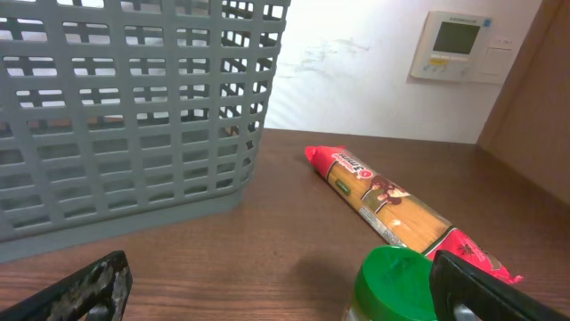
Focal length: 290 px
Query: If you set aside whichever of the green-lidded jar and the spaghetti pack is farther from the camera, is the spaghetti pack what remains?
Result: No.
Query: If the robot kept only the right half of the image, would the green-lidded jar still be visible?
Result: Yes.
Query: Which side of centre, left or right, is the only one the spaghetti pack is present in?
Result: Right.
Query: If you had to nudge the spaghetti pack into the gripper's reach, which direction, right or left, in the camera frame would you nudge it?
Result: Left.
